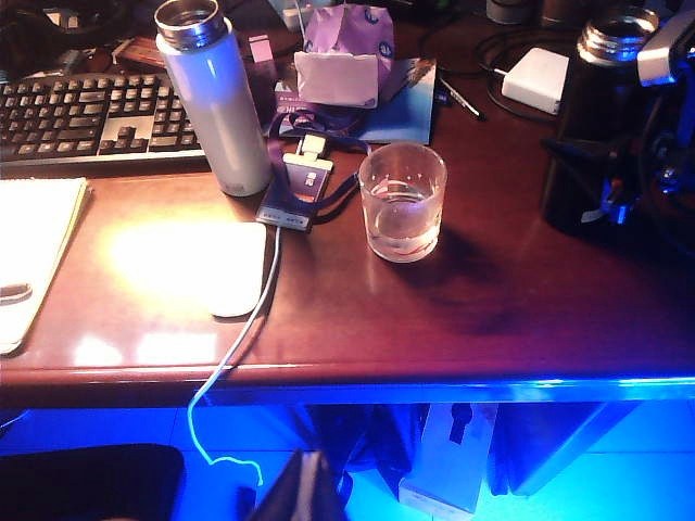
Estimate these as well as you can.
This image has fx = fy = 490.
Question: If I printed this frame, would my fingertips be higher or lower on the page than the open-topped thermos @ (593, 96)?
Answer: In the frame, the fingertips appear lower than the open-topped thermos @ (593, 96).

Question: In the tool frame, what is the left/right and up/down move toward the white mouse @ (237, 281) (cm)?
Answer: Aligning the claw with the white mouse @ (237, 281) in the end effector's frame takes 11 cm to the left and 17 cm down.

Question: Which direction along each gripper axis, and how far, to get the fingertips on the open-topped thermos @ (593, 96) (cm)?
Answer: The open-topped thermos @ (593, 96) is 19 cm to the right, 1 cm up and 33 cm forward.

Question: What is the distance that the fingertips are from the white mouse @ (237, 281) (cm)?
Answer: Around 41 cm, I'd say.

